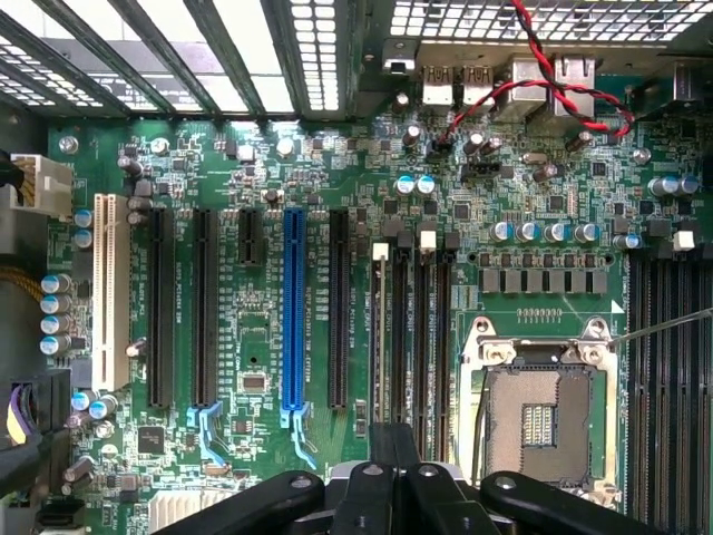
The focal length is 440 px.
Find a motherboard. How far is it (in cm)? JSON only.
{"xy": [285, 287], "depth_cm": 19.5}
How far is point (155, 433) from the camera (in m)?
0.203
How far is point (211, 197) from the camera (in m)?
0.205
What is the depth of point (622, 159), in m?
0.210
